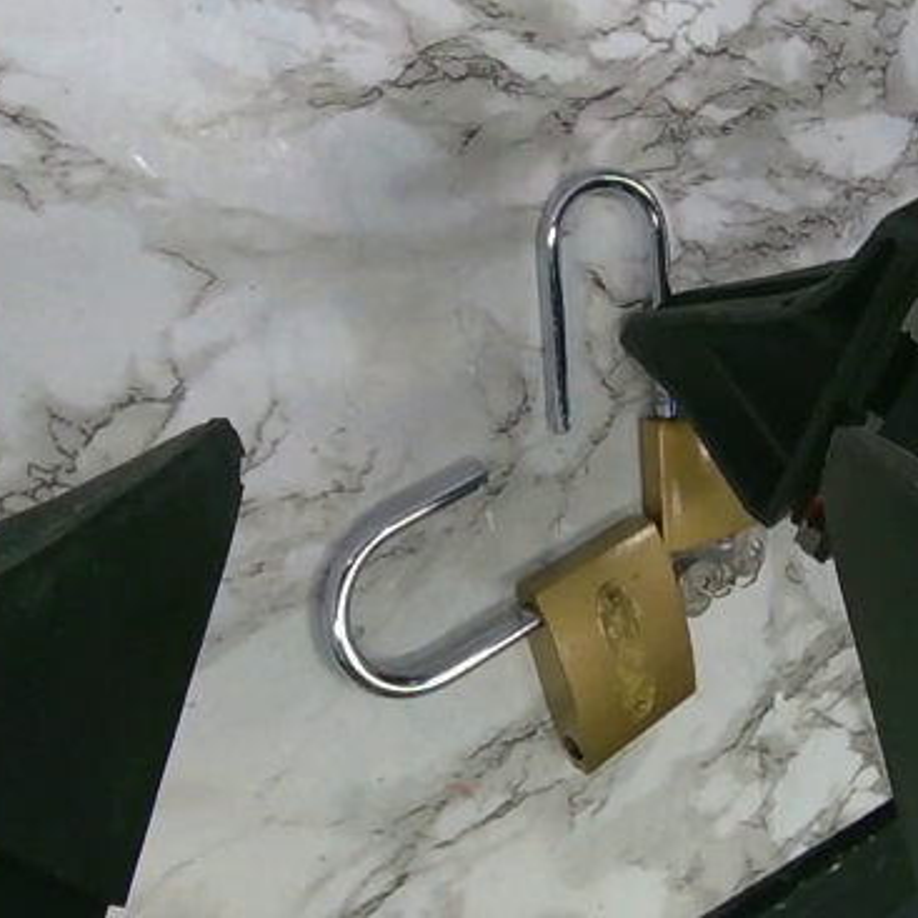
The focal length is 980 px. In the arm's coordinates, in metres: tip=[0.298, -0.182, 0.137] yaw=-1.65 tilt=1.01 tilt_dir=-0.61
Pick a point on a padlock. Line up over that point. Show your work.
Padlock: at (601, 619)
Where the gripper would land: (244, 384)
Offset right in the picture ~ 0.105 m
Offset up in the picture ~ -0.080 m
Picture right, in the arm's axes = (cos(yaw), sin(yaw)) = (cos(-1.65), sin(-1.65)) = (-0.079, -0.997)
Picture up, in the arm's axes = (-sin(yaw), cos(yaw)) = (0.997, -0.079)
Move = offset right * picture right + offset up * picture up = 0.105 * (-0.079, -0.997) + (-0.080) * (0.997, -0.079) = (-0.088, -0.098) m
Target = tip + move = (0.298, -0.182) + (-0.088, -0.098) = (0.210, -0.280) m
Length of the move = sqrt((-0.088)**2 + (-0.098)**2) = 0.132 m
Lined up before the move (within 0.02 m)? 0.132 >= 0.02, so no
